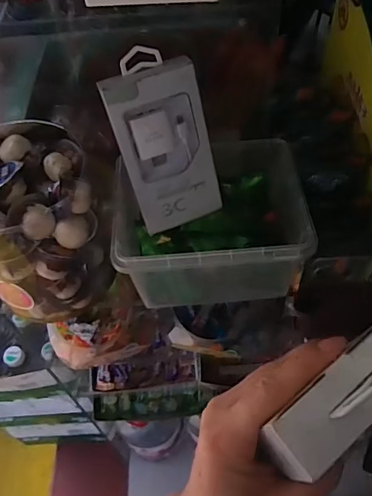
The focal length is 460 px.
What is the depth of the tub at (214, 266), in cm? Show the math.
Edge pixels: (111, 236), (316, 236)
Real size ≈ 23.2 cm
Apparent size = 316 - 111 = 205 px
Distance = focal length × real size / apparent size = 460 × 23.2 / 205 = 52.1 cm
